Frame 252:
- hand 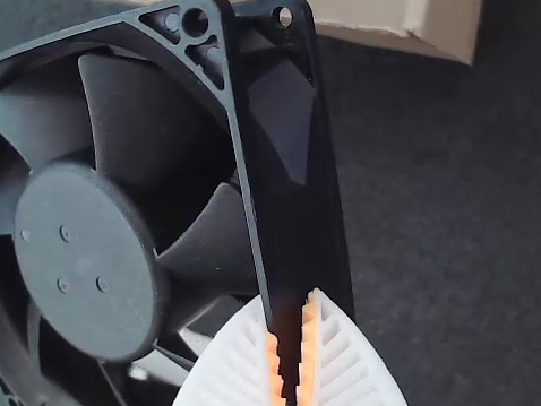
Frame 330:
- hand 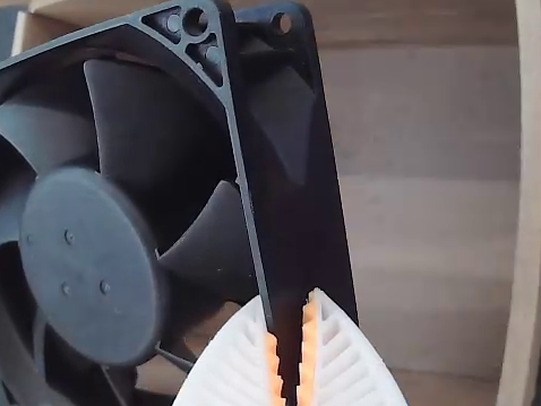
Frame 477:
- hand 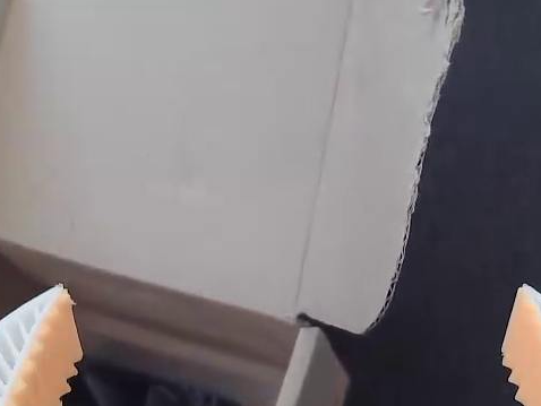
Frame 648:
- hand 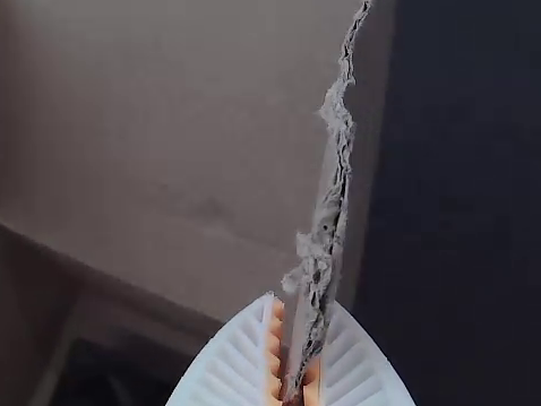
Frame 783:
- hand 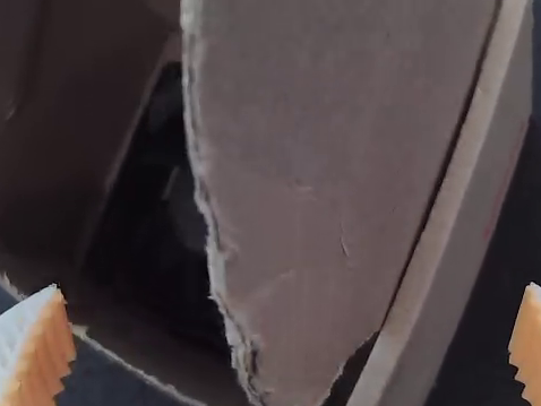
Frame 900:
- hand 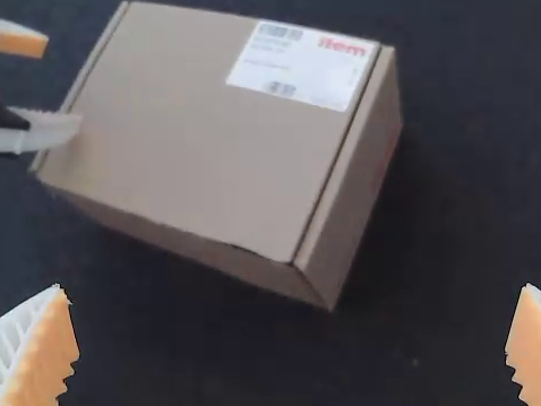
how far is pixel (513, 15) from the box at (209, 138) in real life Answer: 24.3 cm
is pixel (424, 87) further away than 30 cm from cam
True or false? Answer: true
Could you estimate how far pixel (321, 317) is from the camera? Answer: 35.1 cm
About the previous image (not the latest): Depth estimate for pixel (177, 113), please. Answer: 26.4 cm
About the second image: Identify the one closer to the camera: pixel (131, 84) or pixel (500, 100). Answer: pixel (131, 84)
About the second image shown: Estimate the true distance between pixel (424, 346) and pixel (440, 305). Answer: 1.6 cm
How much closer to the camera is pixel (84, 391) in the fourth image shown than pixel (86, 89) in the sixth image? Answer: 6.6 cm
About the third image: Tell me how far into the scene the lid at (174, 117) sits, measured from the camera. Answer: 21.8 cm
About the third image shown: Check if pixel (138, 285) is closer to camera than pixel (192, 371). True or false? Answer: true
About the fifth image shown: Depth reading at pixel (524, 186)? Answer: 20.4 cm
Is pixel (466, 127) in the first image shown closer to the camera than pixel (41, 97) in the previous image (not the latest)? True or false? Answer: false
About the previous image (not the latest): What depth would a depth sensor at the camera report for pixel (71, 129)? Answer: 24.2 cm
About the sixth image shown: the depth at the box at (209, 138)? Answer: 31.6 cm
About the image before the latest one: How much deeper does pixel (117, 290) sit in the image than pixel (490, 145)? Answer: 10.7 cm
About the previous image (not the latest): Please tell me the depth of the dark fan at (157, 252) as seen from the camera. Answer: 25.1 cm
